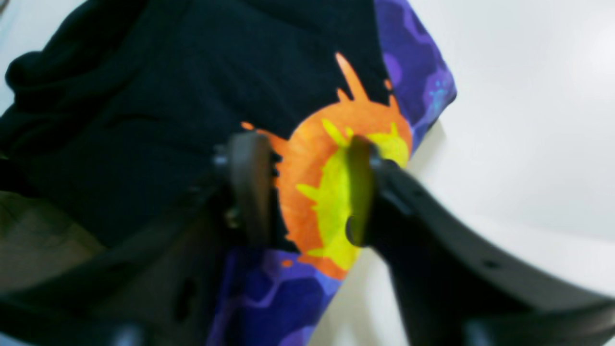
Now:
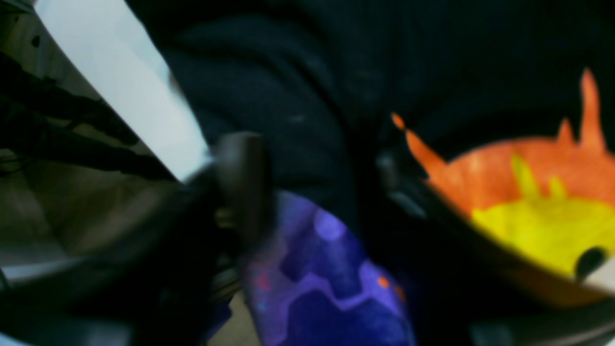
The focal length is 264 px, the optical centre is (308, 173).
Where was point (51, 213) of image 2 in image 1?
out of view
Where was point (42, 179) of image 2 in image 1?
out of view
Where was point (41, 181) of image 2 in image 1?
out of view
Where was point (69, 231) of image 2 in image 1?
out of view
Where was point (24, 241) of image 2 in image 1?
out of view
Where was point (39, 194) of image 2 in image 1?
out of view
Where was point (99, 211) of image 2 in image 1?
out of view
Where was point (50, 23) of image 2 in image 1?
out of view
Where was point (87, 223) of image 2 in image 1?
out of view
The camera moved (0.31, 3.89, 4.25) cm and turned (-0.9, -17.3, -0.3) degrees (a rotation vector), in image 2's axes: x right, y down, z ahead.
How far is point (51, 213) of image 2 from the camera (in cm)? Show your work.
In image 1: out of view, so can't triangulate
Depth by eye ≈ 130.3 cm
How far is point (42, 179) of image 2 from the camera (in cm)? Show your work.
In image 1: out of view, so can't triangulate
Depth by eye ≈ 134.5 cm
